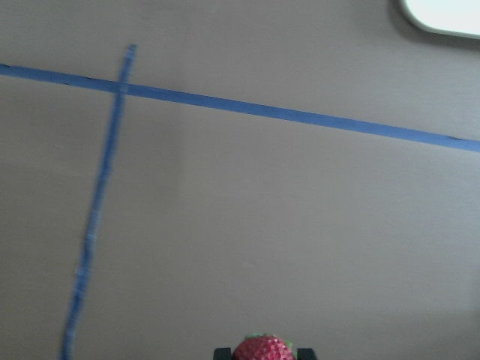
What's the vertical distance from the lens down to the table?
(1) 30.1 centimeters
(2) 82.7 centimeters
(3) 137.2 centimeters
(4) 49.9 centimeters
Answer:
1
